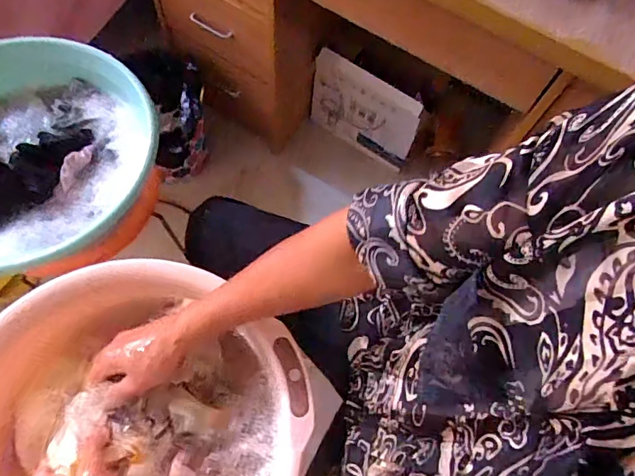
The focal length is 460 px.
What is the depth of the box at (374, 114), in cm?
122.5
